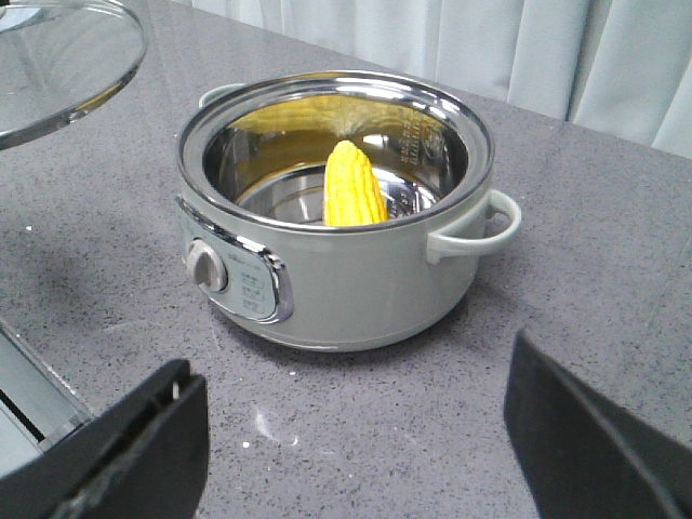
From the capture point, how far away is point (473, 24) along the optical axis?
0.722 meters

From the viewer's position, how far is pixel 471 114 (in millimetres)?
432

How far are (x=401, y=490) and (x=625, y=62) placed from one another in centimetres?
55.9

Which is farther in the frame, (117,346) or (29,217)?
(29,217)

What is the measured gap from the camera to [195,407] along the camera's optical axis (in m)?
0.109

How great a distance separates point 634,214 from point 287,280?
0.404m

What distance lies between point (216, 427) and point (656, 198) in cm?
50.6

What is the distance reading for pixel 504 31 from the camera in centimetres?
70.0

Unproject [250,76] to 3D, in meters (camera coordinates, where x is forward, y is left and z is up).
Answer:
(0.829, 0.143, 0.265)

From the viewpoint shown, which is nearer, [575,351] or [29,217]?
[575,351]

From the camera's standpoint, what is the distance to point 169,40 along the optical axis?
945mm

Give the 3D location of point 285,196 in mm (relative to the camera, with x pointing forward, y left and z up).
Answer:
(503, 54, 48)

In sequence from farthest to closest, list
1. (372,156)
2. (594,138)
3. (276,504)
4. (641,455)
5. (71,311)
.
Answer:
1. (594,138)
2. (372,156)
3. (71,311)
4. (276,504)
5. (641,455)

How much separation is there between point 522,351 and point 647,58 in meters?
0.643

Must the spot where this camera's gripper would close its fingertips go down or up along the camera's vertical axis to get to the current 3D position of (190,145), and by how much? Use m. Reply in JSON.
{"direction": "up", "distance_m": 0.108}

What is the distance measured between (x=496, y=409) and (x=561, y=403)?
0.314m

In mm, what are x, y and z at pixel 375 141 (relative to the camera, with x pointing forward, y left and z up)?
(502, -31, 100)

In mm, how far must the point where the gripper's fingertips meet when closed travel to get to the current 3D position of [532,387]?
37

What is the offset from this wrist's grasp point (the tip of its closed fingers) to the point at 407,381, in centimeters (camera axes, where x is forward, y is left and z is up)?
(28.2, -4.5, -6.8)

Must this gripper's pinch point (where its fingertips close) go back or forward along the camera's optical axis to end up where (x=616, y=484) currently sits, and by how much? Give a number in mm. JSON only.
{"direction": "back", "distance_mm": 44}

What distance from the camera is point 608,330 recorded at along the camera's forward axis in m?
0.437

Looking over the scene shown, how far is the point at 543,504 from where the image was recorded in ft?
0.323

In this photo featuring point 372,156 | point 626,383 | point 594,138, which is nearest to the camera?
point 626,383

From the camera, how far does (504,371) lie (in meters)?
0.405

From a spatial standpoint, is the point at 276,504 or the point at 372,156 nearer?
the point at 276,504

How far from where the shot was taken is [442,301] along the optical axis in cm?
39.3

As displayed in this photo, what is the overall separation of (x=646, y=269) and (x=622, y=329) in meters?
0.087
